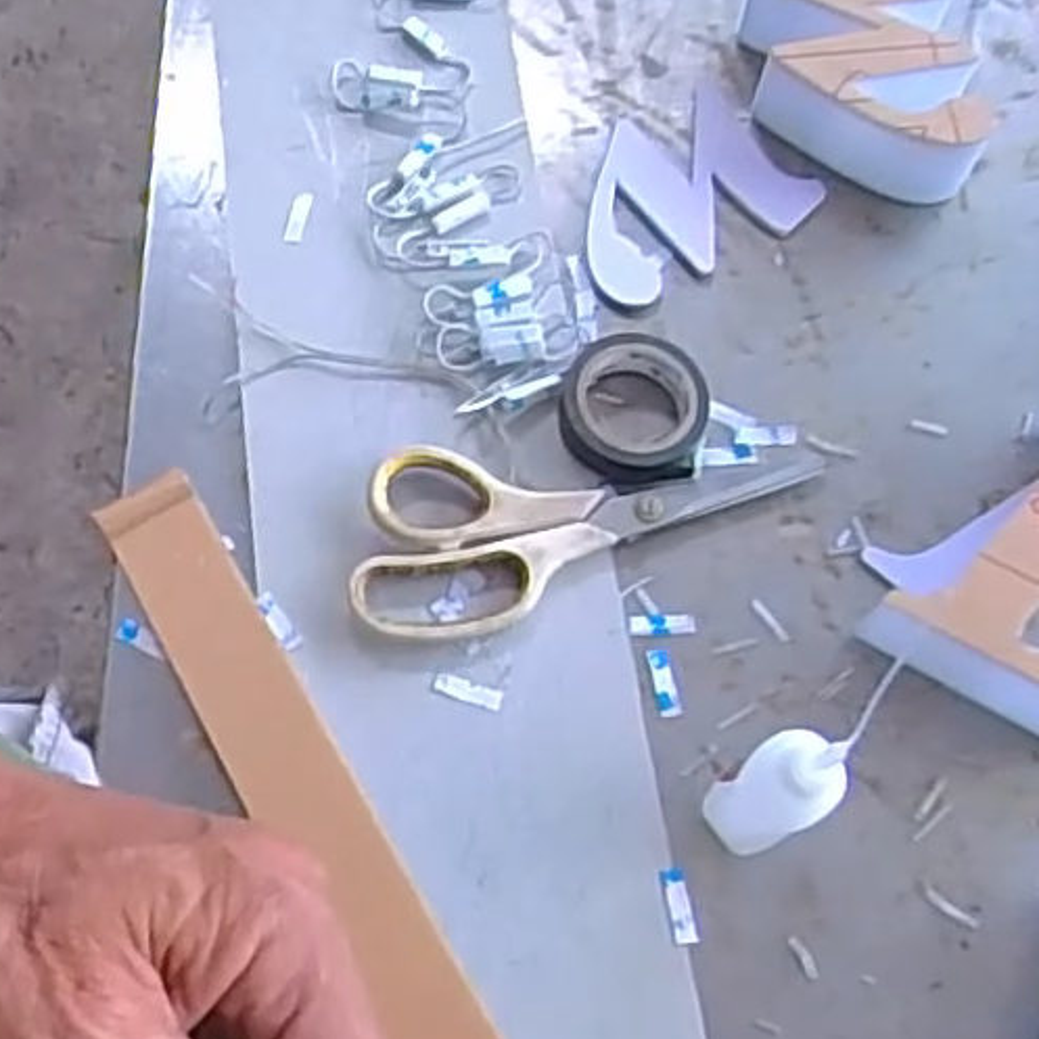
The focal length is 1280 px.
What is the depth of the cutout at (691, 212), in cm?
56.6
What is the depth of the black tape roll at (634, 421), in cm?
51.2
